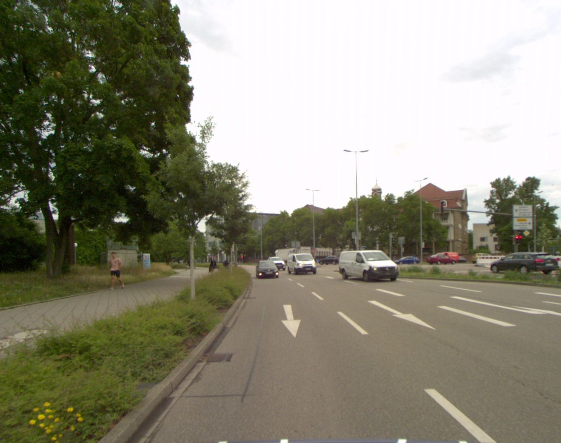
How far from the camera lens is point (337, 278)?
25.1 metres

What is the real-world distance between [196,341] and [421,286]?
13.7m

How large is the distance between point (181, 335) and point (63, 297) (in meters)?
10.3

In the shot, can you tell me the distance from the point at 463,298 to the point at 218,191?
31.2 ft

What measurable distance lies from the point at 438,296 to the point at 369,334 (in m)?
7.25

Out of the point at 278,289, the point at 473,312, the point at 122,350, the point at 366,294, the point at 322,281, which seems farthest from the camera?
the point at 322,281

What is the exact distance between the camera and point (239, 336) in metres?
7.51

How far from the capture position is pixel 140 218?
2209 centimetres

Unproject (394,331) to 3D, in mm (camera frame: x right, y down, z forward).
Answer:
(2526, 2414, 7419)

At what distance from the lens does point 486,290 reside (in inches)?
559

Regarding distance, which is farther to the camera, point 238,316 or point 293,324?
point 238,316

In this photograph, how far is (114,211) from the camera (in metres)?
17.7

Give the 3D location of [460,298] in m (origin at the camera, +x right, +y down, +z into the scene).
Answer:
(6.54, 2.78, 12.29)

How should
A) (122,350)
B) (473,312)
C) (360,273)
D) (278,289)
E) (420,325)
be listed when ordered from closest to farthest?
1. (122,350)
2. (420,325)
3. (473,312)
4. (278,289)
5. (360,273)

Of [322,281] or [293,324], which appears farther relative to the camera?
[322,281]

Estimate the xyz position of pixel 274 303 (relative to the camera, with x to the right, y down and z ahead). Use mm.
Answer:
(-196, 3104, 12932)

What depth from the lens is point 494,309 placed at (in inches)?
382

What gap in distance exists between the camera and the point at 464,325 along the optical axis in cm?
763

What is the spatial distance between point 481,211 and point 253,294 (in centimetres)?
2624

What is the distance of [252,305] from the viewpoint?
40.8 feet

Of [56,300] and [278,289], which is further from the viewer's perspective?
[278,289]

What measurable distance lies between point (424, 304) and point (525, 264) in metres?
15.3

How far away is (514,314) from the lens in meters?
8.69
